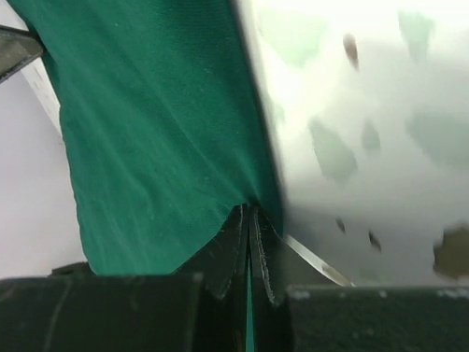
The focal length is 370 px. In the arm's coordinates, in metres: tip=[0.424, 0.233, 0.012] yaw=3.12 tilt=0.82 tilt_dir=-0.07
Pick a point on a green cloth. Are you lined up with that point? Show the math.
Green cloth: at (132, 19)
Spot straight below the gripper: (254, 209)
Gap right in the image ~ -0.055 m
Gap up in the image ~ 0.063 m
Image right, in the arm's axes = (cos(yaw), sin(yaw)) = (cos(3.12), sin(3.12)) = (-1.000, 0.022)
Image up, in the arm's axes = (-sin(yaw), cos(yaw)) = (-0.022, -1.000)
Move = gap right * image right + gap up * image up = -0.055 * (-1.000, 0.022) + 0.063 * (-0.022, -1.000) = (0.054, -0.064) m
Target = tip + move = (0.424, 0.233) + (0.054, -0.064) = (0.478, 0.169) m
Distance to move = sqrt(0.054**2 + (-0.064)**2) = 0.084 m
Lined up (within 0.02 m)? 0.084 >= 0.02, so no
